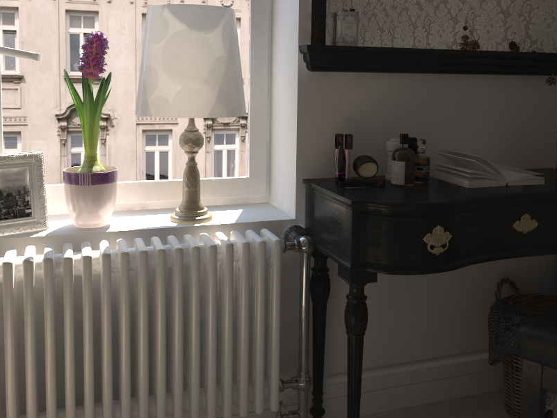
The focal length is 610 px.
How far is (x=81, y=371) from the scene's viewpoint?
1.85 meters

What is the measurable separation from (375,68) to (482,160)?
436mm

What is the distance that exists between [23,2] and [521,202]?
1.60 metres

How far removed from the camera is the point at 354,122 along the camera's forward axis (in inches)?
77.6

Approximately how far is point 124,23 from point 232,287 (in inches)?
35.4

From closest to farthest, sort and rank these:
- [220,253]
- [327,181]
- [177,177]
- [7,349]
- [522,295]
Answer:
1. [7,349]
2. [220,253]
3. [327,181]
4. [177,177]
5. [522,295]

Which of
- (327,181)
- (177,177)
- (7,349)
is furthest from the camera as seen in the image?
(177,177)

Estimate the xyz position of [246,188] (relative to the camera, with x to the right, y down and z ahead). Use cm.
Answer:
(-11, -7, 215)

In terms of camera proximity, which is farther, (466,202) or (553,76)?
(553,76)

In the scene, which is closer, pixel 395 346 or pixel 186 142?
pixel 186 142

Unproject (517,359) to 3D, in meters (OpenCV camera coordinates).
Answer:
(0.79, 0.49, 2.09)

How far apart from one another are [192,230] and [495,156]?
111cm

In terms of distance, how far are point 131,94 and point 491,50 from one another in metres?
1.24

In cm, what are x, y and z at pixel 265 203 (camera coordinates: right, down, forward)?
(-5, -2, 220)

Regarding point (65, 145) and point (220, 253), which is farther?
point (65, 145)

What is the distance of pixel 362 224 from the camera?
1654 millimetres

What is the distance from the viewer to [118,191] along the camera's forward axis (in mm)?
2011

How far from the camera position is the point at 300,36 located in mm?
1850

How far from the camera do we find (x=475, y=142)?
214cm

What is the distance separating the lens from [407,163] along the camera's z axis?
1.83m

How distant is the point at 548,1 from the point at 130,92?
4.92 feet

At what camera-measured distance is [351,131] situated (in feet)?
6.48

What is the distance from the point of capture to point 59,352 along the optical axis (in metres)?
1.82
